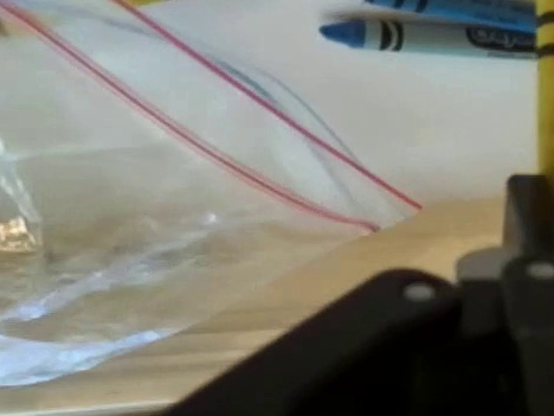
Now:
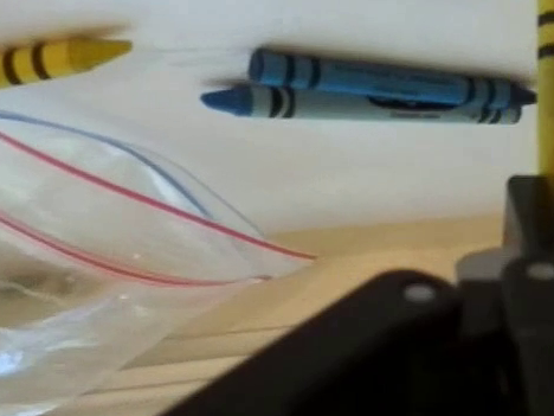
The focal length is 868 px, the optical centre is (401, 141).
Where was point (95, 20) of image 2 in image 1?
out of view
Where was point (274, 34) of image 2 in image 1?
out of view
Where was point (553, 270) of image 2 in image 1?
on the gripper
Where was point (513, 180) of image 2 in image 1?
on the gripper
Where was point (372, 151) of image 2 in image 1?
[475, 102]
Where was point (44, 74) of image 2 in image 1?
out of view
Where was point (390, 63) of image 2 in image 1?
out of view
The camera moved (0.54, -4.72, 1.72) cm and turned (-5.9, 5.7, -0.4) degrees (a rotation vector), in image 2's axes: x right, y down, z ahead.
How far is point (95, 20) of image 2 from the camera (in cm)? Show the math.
Same point in image 1: out of view, so can't triangulate
Depth ≈ 18.8 cm
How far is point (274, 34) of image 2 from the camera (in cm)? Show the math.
Same point in image 1: out of view, so can't triangulate
Depth ≈ 20.4 cm
